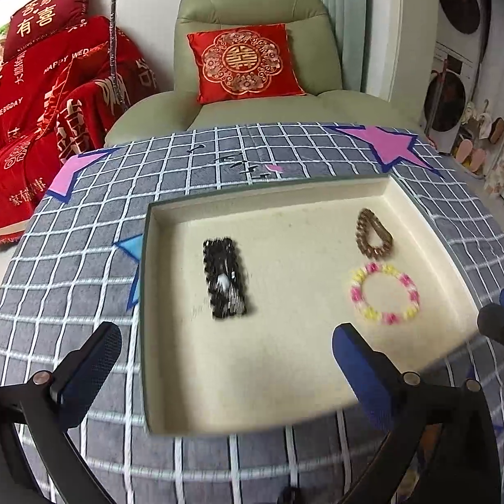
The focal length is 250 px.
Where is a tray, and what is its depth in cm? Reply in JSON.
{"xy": [265, 368], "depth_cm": 16.8}
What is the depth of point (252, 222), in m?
0.259
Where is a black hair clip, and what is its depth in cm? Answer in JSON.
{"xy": [219, 254], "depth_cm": 22.3}
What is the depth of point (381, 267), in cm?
20.9
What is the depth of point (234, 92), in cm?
79.4
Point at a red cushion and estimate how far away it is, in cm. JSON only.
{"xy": [244, 62], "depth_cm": 75.2}
